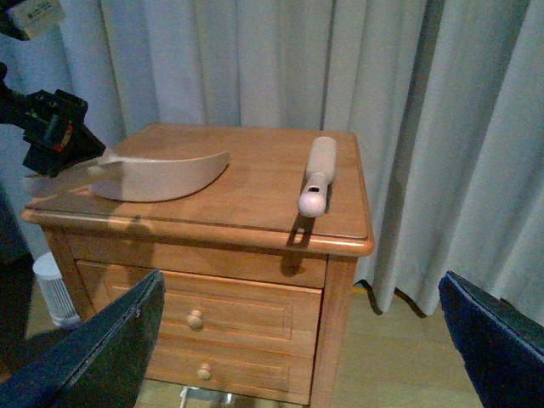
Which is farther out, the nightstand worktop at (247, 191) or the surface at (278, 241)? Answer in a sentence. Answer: Seen from the camera, of the nightstand worktop at (247, 191) and the surface at (278, 241) the further one is the nightstand worktop at (247, 191).
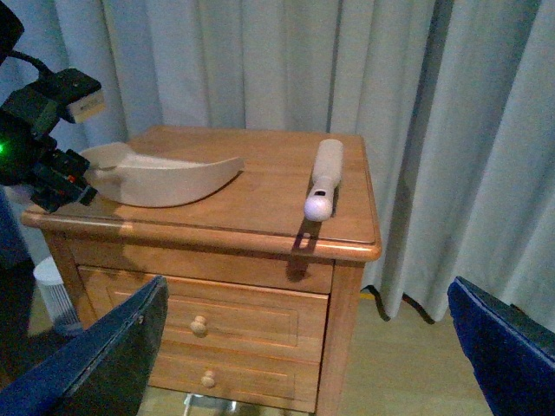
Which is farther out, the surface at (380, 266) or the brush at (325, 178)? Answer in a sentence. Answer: Seen from the camera, of the surface at (380, 266) and the brush at (325, 178) the further one is the surface at (380, 266).
